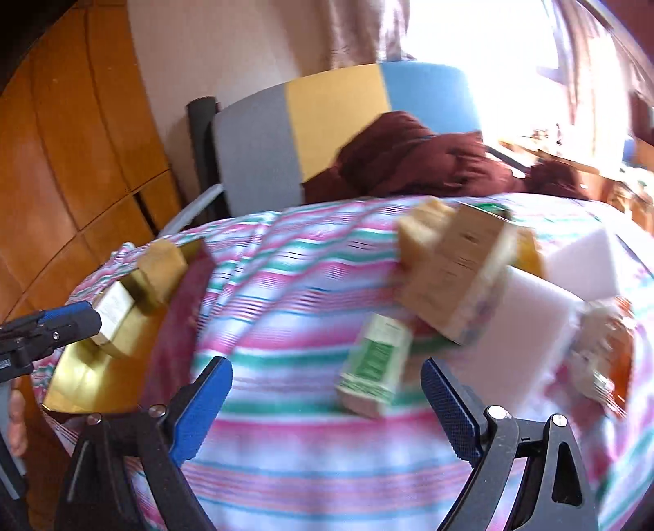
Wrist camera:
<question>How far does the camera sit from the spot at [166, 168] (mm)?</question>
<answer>1159 mm, roughly.</answer>
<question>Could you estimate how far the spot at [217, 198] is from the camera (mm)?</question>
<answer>The spot at [217, 198] sits about 1024 mm away.</answer>
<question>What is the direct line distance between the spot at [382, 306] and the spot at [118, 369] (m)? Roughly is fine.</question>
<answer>Roughly 0.34 m in a straight line.</answer>
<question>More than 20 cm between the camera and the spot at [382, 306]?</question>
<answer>Yes.</answer>
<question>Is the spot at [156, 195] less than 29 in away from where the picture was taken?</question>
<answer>No.</answer>
